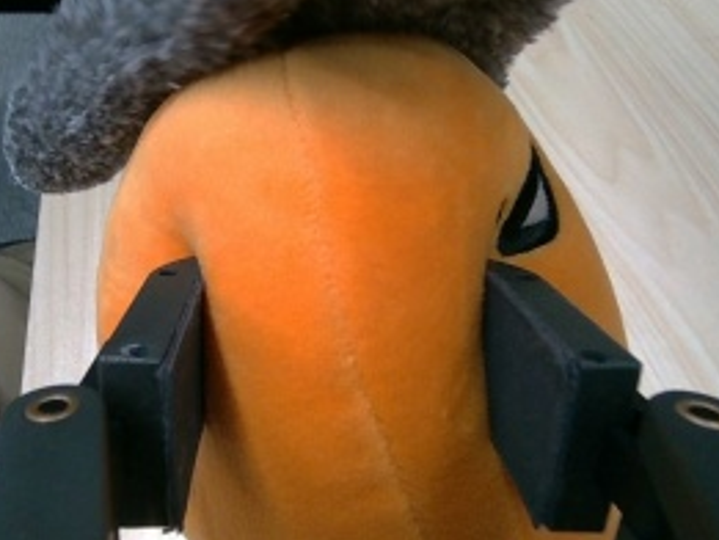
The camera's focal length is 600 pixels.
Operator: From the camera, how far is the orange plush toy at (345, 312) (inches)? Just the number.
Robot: 3
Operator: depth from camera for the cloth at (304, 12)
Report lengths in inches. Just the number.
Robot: 3
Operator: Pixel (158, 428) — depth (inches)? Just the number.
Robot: 3
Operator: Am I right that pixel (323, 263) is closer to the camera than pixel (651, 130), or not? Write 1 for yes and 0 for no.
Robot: 1
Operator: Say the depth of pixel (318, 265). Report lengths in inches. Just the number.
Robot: 3
